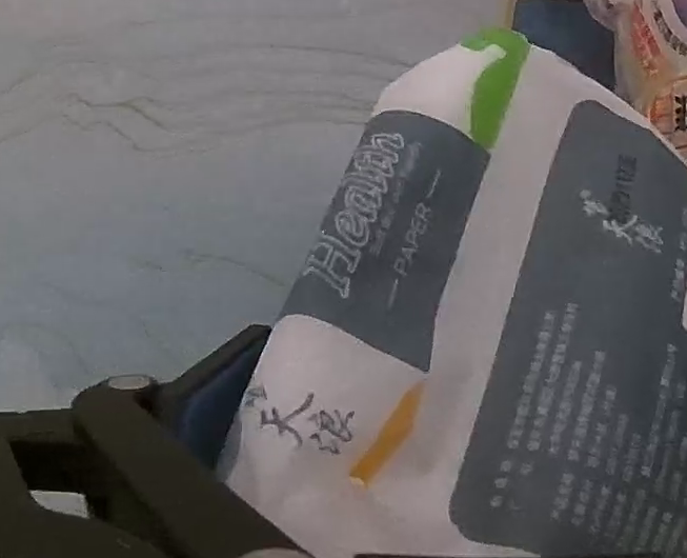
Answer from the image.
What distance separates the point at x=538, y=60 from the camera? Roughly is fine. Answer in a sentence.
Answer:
In camera coordinates, the point at x=538, y=60 has a depth of 15 cm.
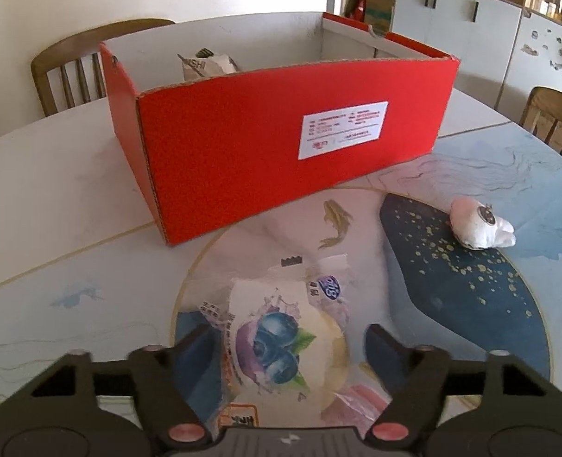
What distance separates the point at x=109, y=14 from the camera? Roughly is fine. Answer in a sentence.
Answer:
In camera coordinates, the point at x=109, y=14 has a depth of 81 cm.
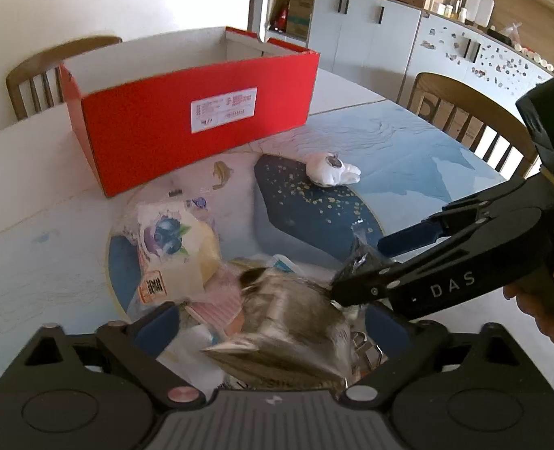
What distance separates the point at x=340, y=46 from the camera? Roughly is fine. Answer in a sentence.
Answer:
In camera coordinates, the point at x=340, y=46 has a depth of 216 cm.
